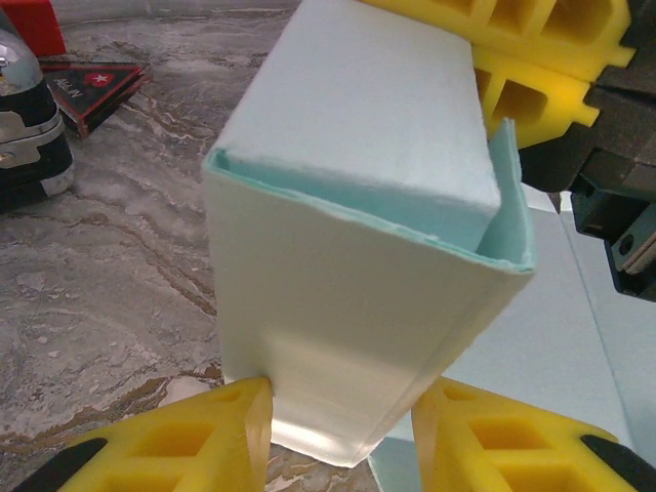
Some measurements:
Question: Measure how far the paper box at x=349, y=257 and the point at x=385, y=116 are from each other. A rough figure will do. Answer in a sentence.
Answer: A straight line from the paper box at x=349, y=257 to the point at x=385, y=116 would be 2 cm long.

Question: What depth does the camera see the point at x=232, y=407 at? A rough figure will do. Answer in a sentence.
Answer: Looking through the camera, the point at x=232, y=407 is about 7 cm away.

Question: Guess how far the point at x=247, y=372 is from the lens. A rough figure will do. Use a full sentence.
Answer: The distance between the camera and the point at x=247, y=372 comes out to 9 cm.

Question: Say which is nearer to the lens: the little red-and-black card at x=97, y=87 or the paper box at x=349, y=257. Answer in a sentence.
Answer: Out of the little red-and-black card at x=97, y=87 and the paper box at x=349, y=257, closest to the camera is the paper box.

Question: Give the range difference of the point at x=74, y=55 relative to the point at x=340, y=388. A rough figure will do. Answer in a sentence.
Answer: The point at x=74, y=55 is more remote from the camera than the point at x=340, y=388 by 16 cm.

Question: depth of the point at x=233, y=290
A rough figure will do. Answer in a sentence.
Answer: By my estimate, the point at x=233, y=290 is 7 cm from the camera.

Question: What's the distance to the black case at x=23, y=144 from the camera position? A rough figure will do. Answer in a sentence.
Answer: The black case at x=23, y=144 has a depth from the camera of 14 cm.

